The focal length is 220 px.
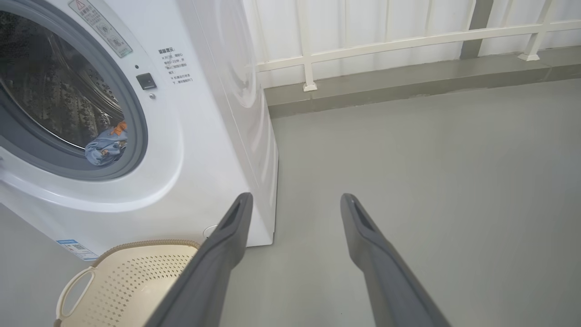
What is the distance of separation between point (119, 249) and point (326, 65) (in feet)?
3.558

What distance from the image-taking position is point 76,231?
527 mm

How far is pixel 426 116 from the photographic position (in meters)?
0.863

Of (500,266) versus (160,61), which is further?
(500,266)

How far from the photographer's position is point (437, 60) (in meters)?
1.094

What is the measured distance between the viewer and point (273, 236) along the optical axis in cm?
59.2

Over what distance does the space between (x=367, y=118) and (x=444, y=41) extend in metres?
0.527

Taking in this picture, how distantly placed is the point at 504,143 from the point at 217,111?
858 millimetres

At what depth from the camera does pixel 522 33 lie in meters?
0.937

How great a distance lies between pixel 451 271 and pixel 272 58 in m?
1.020

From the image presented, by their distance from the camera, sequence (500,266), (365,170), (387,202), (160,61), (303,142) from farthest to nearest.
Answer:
(303,142)
(365,170)
(387,202)
(500,266)
(160,61)

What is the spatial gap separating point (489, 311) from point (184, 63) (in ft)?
2.111

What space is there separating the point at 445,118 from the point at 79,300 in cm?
118.2

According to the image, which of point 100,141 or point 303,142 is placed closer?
point 100,141

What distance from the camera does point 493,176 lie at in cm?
59.1

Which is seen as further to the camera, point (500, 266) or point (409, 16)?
point (409, 16)

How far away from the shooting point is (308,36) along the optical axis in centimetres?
96.7

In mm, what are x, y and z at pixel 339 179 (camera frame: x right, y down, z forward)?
(163, 51, 702)

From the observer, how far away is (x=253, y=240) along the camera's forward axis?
547 mm

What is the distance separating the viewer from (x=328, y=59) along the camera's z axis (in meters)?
1.009

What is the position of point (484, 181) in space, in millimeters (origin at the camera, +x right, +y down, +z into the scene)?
(532, 50, 585)

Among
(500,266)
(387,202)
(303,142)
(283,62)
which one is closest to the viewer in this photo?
(500,266)

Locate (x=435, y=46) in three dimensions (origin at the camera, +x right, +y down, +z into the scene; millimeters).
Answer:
(719, -571, 1057)
